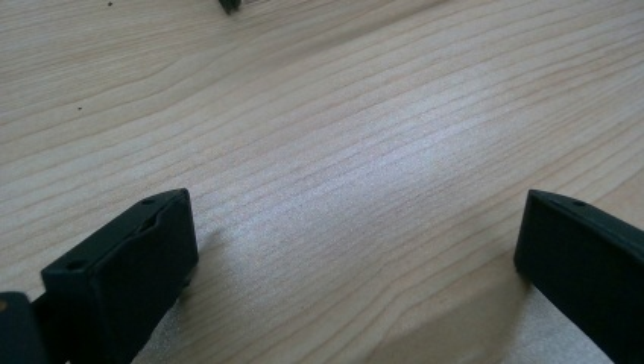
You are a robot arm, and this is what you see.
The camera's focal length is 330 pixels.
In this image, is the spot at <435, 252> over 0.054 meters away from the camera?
yes
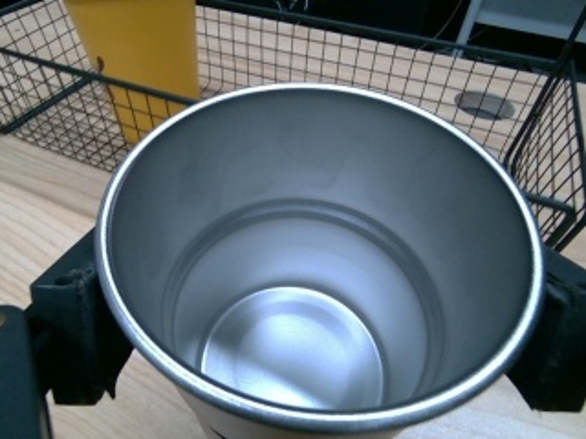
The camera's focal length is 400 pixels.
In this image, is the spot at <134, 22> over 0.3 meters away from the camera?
no
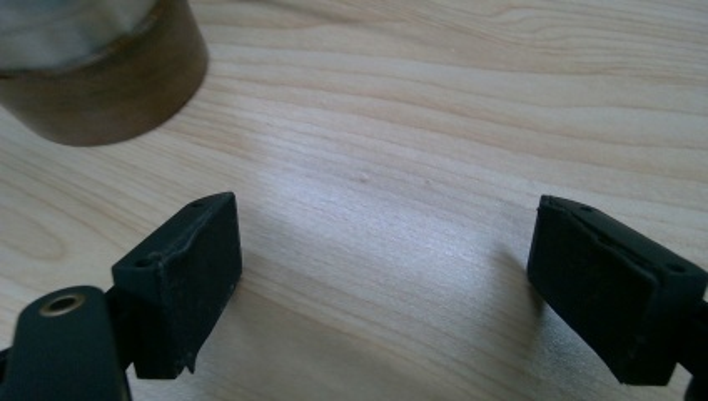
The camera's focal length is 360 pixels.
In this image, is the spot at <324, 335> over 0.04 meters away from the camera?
yes
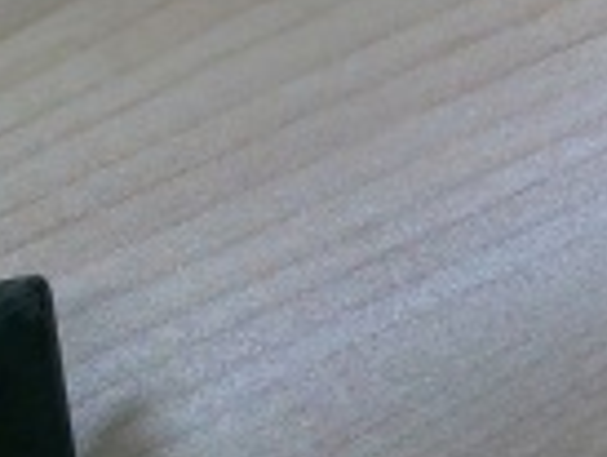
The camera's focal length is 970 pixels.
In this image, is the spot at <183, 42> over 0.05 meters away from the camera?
yes
